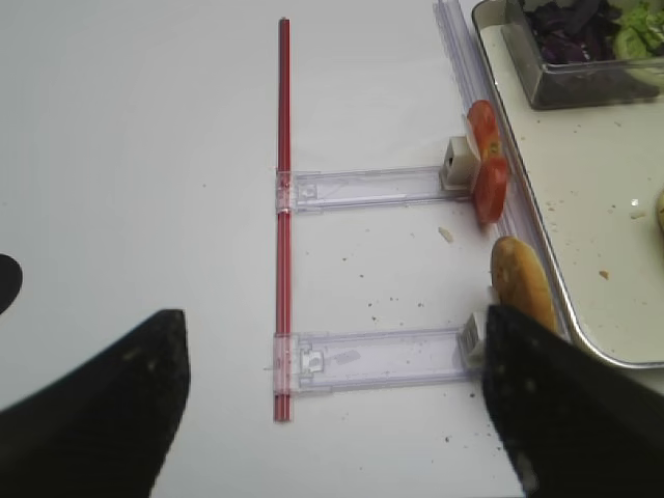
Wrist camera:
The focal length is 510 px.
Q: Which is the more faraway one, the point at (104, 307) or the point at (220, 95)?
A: It's the point at (220, 95).
